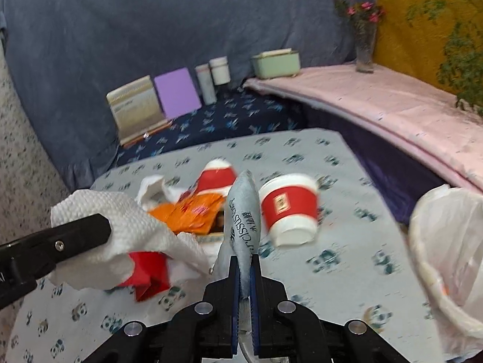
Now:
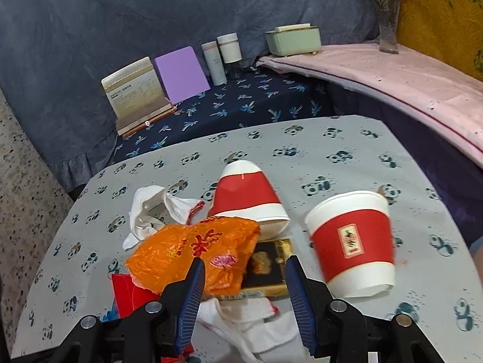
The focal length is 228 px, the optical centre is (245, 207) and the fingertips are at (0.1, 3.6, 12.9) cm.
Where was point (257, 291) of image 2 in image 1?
[219, 236]
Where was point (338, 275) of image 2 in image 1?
[272, 225]
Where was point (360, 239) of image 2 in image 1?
[287, 202]
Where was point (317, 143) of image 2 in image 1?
[279, 149]
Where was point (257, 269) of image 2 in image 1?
[221, 224]
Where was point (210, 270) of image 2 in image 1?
[190, 215]
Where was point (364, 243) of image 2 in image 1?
[290, 205]
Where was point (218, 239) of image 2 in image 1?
[196, 201]
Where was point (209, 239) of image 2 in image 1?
[191, 203]
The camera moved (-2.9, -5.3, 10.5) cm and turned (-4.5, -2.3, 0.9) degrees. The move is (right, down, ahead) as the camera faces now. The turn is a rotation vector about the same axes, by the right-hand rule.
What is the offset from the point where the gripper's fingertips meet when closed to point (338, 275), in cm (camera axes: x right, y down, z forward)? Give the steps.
Same point in image 1: (272, 225)
Lens distortion: too large to triangulate
Estimated depth ~ 16.1 cm
Right of the camera ~ 7.3 cm
Down from the camera ~ 5.3 cm
Offset = (right, down, depth) - fingertips = (7.3, 5.3, 16.1) - (0.1, 3.6, 12.9) = (7.2, 1.7, 3.2) cm
Would the fingertips close on that exact spot? no
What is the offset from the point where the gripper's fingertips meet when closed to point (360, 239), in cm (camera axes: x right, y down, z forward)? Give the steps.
Same point in image 1: (287, 202)
Lens distortion: too large to triangulate
Estimated depth ~ 16.1 cm
Right of the camera ~ 9.0 cm
Down from the camera ~ 2.5 cm
Offset = (right, down, depth) - fingertips = (9.0, 2.5, 16.1) - (0.1, 3.6, 12.9) = (8.9, -1.1, 3.2) cm
Would the fingertips close on that exact spot? no
